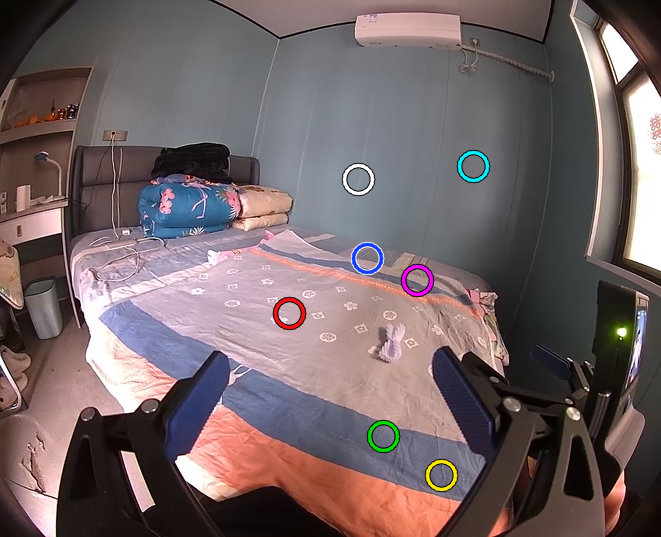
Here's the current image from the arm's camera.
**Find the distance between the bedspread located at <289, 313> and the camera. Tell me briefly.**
Somewhere near 74.2 cm.

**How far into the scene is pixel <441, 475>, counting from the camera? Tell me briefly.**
Approximately 28.1 cm.

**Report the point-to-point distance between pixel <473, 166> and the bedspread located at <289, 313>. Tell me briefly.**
approx 164.1 cm

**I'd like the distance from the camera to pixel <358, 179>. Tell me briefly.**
I'd estimate 193.6 cm.

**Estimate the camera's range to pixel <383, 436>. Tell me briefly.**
Roughly 36.4 cm.

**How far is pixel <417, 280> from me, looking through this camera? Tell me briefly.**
Its depth is about 105.8 cm.

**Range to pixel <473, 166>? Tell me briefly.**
147.6 cm from the camera.

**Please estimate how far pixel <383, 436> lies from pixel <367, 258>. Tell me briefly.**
Somewhere around 124.5 cm.

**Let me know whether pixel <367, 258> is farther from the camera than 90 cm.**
Yes.

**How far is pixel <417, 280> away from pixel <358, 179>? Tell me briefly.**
roughly 121.0 cm

